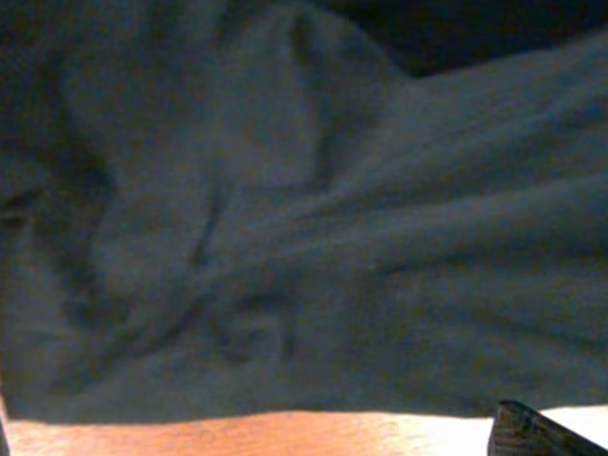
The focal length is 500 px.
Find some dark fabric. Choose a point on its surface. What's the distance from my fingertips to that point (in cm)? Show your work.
Where the fingertips would meet: at (248, 430), depth ≈ 9.5 cm
Dark fabric: at (314, 230), depth ≈ 22.3 cm
Ahead = object depth - fingertip depth = 22.3 - 9.5 = 12.8 cm
Right of the fingertips ≈ 2.8 cm
Down from the fingertips ≈ -4.4 cm
Distance = sqrt(ahead^2 + right^2 + down^2) = sqrt(12.8^2 + 2.8^2 + (-4.4)^2) = 13.8 cm
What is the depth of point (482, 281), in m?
0.24
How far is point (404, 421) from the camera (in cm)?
25.2
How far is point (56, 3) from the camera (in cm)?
19.2
